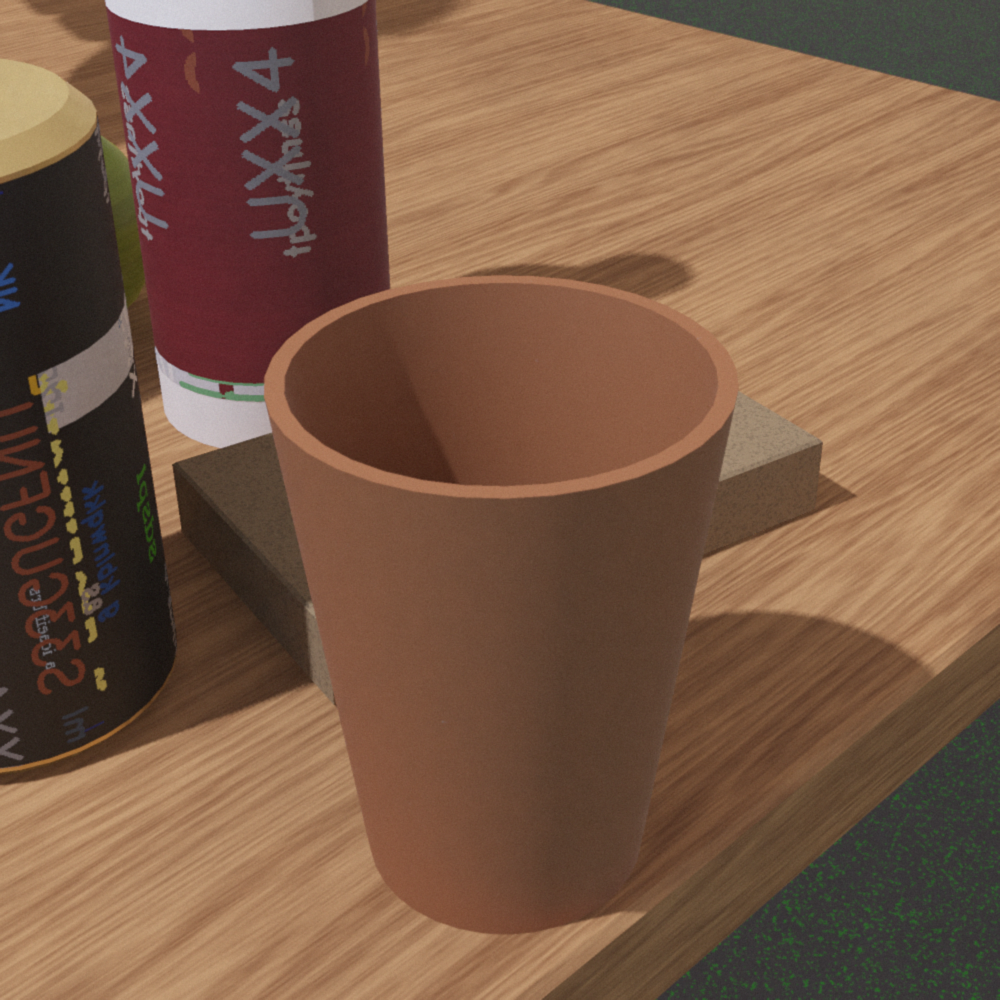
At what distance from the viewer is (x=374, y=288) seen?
0.40m

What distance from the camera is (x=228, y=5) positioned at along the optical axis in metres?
0.34

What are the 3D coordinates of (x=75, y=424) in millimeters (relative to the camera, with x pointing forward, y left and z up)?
(267, 74, 13)

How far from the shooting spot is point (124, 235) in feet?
1.41

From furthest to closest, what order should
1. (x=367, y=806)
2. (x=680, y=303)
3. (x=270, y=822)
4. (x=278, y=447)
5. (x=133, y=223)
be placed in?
(x=680, y=303) → (x=133, y=223) → (x=270, y=822) → (x=367, y=806) → (x=278, y=447)

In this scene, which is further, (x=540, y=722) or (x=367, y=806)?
(x=367, y=806)

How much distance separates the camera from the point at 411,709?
232mm

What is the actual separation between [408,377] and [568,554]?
0.212 feet

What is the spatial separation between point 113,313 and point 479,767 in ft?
0.34

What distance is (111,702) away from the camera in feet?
0.97

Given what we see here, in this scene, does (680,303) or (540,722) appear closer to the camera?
(540,722)

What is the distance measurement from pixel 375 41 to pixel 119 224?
10.0 centimetres

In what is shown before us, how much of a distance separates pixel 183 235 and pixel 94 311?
0.11 metres

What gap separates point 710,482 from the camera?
22.3cm

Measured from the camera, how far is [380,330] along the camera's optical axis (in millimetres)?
256

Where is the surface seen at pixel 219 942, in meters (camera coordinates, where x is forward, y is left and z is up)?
(0.261, 0.048, -0.075)

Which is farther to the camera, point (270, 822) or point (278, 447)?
point (270, 822)

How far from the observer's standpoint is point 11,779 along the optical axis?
11.63 inches

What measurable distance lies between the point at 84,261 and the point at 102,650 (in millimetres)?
75

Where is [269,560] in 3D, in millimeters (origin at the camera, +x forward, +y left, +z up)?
(321, 48, -13)

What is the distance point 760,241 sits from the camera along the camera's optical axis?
20.22 inches

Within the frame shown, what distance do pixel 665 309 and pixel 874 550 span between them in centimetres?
13.1

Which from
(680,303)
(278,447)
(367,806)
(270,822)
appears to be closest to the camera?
(278,447)
